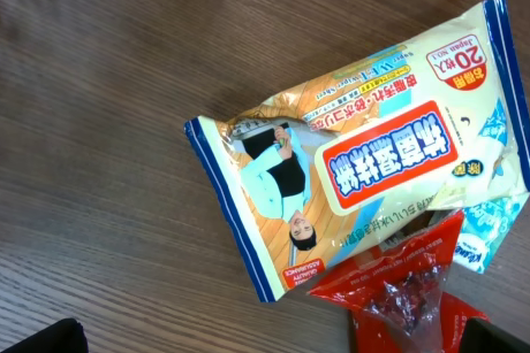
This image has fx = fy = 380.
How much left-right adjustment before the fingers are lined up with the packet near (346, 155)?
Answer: From here, 4.8 cm to the right.
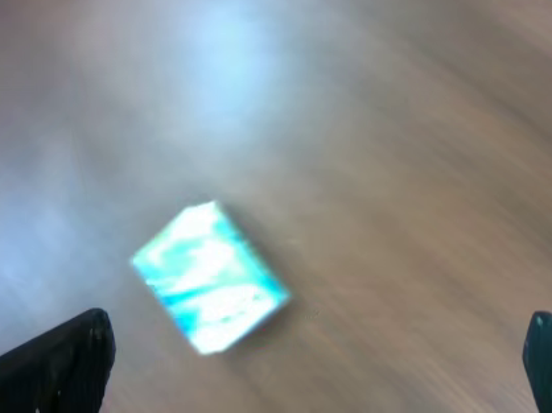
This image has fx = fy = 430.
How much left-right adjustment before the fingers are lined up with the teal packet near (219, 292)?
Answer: From here, 5.9 cm to the left.
